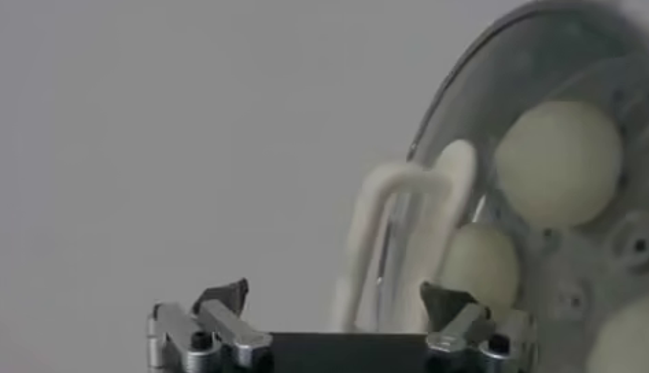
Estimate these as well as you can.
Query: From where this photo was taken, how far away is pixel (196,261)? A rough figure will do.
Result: 561 mm
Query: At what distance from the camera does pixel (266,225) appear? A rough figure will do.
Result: 568 mm
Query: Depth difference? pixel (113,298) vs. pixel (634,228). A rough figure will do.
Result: 314 mm
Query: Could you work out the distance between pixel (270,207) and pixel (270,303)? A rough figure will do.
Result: 124 mm
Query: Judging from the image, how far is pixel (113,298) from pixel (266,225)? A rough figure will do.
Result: 210 mm
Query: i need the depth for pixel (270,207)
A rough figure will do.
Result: 566 mm
